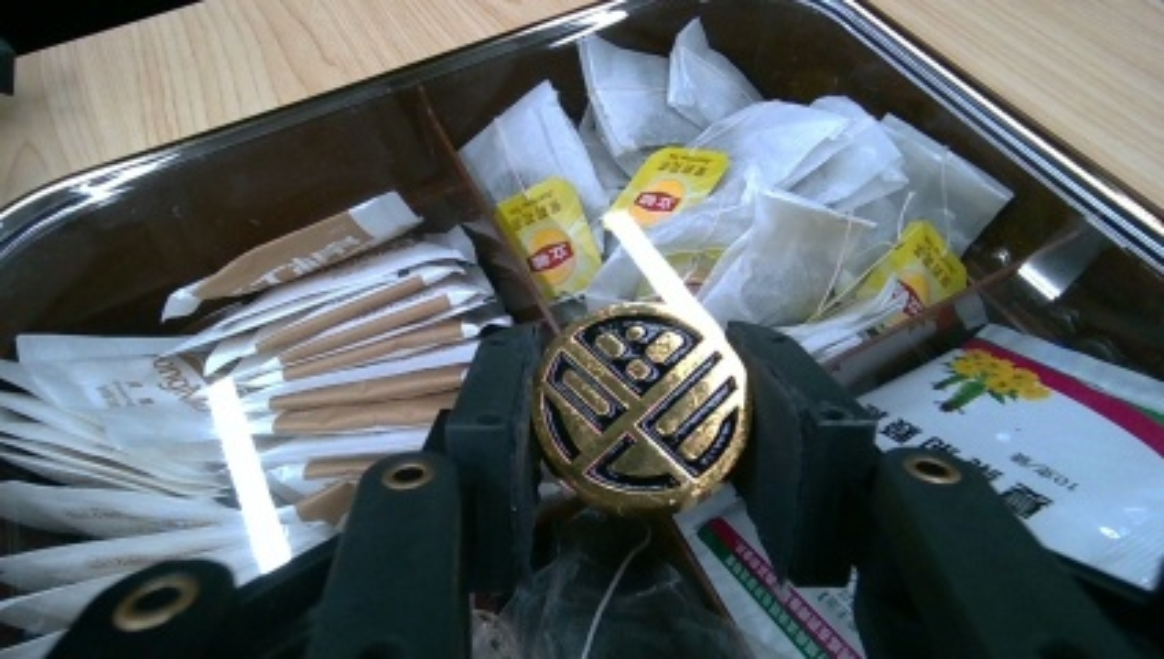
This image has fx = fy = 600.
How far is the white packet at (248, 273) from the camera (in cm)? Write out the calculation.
Physical span ≈ 6.4 cm
Edge pixels: (162, 310), (408, 208)
Apparent span = √((408 - 162)² + (310 - 208)²) = 266 px
Distance = focal length · physical span / apparent span = 600 · 6.4 / 266 = 14.4 cm
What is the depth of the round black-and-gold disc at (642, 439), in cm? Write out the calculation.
Physical span ≈ 3.2 cm
Edge pixels: (642, 306), (642, 512)
Apparent span = 512 - 306 = 206 px
Distance = focal length · physical span / apparent span = 600 · 3.2 / 206 = 9.3 cm
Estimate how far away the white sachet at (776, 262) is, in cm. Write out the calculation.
Physical span ≈ 2.5 cm
Edge pixels: (737, 241), (831, 293)
Apparent span = √((831 - 737)² + (293 - 241)²) = 107 px
Distance = focal length · physical span / apparent span = 600 · 2.5 / 107 = 14.0 cm
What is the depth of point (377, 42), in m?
0.278
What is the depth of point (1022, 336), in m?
0.150
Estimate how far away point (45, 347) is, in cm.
14.6
